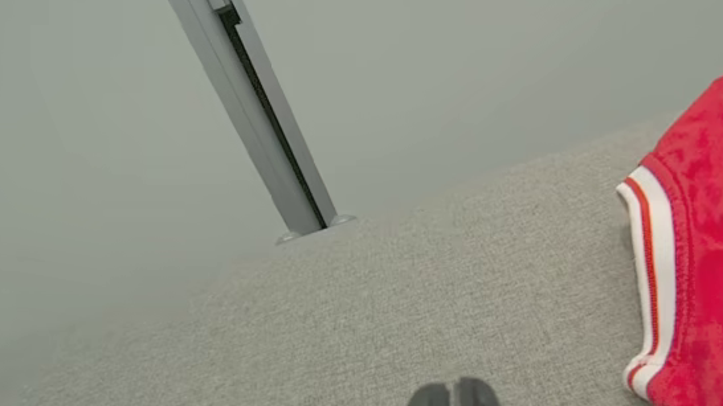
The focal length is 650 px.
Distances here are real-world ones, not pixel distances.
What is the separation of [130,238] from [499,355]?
0.69 meters

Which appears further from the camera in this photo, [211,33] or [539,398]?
[211,33]

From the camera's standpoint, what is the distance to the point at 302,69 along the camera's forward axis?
781mm

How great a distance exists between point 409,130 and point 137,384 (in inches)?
20.60

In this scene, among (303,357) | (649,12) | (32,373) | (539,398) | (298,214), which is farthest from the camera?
(298,214)

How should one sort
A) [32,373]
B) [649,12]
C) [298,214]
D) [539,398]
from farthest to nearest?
[298,214], [649,12], [32,373], [539,398]

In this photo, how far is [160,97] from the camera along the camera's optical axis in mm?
796

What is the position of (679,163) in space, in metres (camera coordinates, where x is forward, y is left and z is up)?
(0.259, -0.127, 0.017)

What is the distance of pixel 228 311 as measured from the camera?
0.39m

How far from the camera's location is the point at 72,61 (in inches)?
30.83

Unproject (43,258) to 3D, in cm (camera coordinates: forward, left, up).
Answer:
(87.2, 39.7, -7.4)

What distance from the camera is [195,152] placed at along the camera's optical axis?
820 millimetres

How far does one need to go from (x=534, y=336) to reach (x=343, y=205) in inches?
23.30

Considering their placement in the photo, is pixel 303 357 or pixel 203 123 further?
pixel 203 123

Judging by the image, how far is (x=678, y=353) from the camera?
200 millimetres

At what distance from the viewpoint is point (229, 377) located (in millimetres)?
318

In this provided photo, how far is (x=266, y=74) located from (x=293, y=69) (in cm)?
3.0

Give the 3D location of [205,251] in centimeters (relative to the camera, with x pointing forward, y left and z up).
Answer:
(86.4, 19.6, -6.5)

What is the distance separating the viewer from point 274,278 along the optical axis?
415 millimetres

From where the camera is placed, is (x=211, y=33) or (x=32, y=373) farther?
(x=211, y=33)

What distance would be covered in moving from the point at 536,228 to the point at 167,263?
24.72 inches

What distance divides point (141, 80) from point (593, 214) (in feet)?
1.94

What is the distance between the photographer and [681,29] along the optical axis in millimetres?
755
